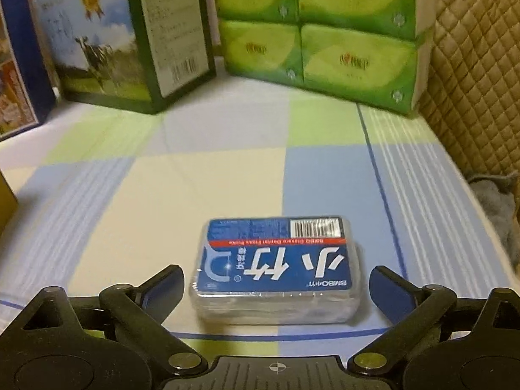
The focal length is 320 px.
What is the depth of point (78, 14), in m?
0.297
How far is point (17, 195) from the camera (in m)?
0.260
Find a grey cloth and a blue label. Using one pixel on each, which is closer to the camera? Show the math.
Grey cloth: pixel (493, 192), depth ~ 50.8 cm
Blue label: pixel (248, 255), depth ~ 15.9 cm
Depths: 15.9 < 50.8
Answer: blue label
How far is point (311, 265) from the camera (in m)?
0.152
